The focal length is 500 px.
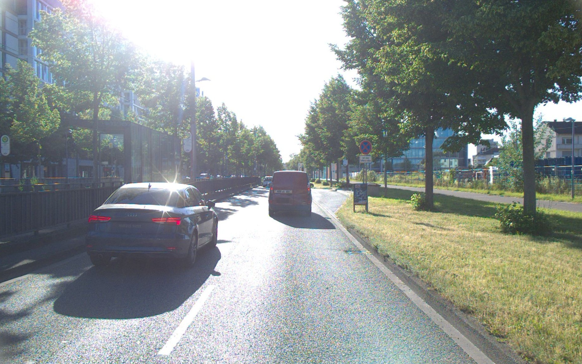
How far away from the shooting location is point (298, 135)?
74365mm

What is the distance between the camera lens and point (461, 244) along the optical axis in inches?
409

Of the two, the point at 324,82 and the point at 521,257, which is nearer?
the point at 521,257

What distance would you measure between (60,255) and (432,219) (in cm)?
1215

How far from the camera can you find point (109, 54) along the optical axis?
44.6 feet

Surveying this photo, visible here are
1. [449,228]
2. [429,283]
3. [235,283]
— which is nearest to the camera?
[429,283]

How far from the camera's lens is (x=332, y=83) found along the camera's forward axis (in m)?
53.2

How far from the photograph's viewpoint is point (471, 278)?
6.84m

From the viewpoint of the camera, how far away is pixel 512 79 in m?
13.9

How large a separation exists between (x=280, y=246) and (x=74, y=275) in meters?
4.83

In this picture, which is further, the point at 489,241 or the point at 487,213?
the point at 487,213

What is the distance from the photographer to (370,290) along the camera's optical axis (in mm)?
7072

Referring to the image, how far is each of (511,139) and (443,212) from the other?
20.2 meters

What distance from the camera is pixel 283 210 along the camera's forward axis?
2016 cm

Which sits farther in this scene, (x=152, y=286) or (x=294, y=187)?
(x=294, y=187)

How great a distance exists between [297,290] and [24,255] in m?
4.98

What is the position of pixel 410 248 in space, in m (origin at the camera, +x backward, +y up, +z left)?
(-9.67, -1.22, -2.31)

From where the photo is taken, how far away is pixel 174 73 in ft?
73.4

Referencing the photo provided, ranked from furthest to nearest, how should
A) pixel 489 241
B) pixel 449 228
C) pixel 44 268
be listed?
pixel 449 228, pixel 489 241, pixel 44 268

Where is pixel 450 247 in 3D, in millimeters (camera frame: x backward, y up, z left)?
(-9657, -1201, -3085)

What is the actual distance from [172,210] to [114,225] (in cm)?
87

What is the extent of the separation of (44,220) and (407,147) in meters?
27.4

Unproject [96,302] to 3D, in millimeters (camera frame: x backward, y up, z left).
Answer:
(-6132, -1398, 2369)
